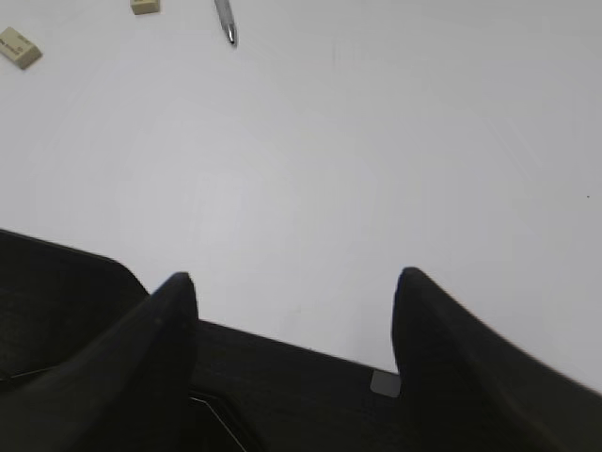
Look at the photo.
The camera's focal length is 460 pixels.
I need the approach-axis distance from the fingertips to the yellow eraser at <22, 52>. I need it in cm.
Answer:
29.5 centimetres
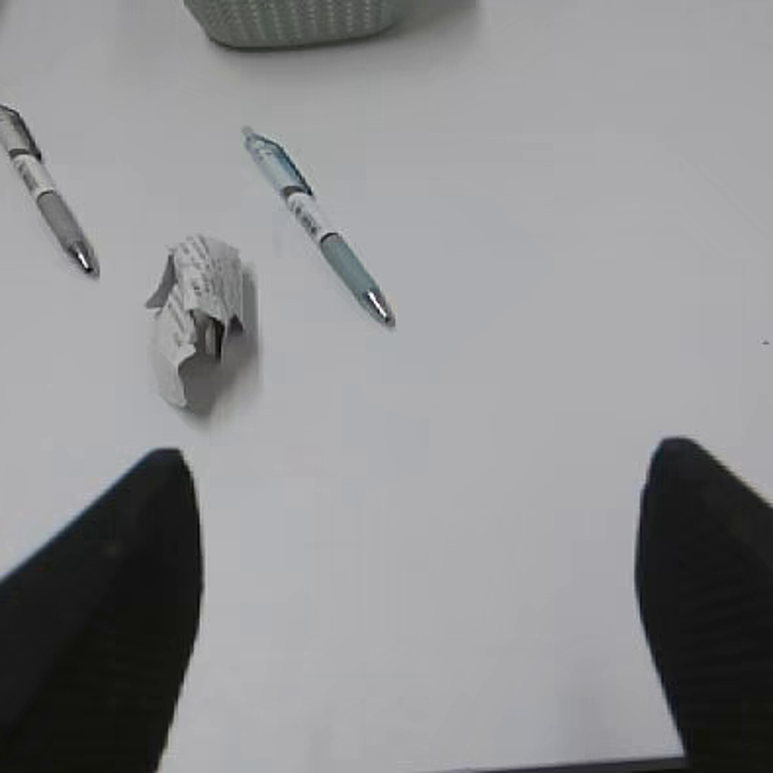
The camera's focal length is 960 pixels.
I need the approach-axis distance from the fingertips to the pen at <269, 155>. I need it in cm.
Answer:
37.2 centimetres
